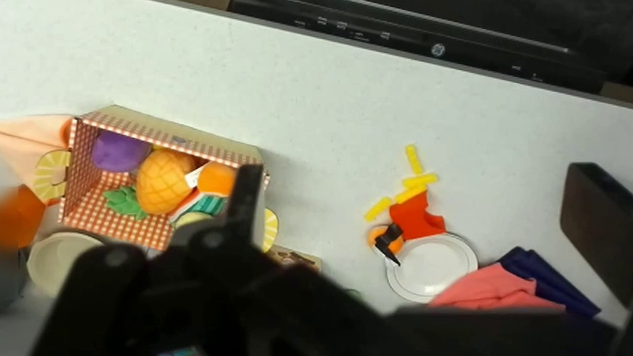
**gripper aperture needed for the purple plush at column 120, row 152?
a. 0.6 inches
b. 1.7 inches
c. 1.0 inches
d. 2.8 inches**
d. 2.8 inches

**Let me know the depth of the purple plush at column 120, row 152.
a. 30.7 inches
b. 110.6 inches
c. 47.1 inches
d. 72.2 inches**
a. 30.7 inches

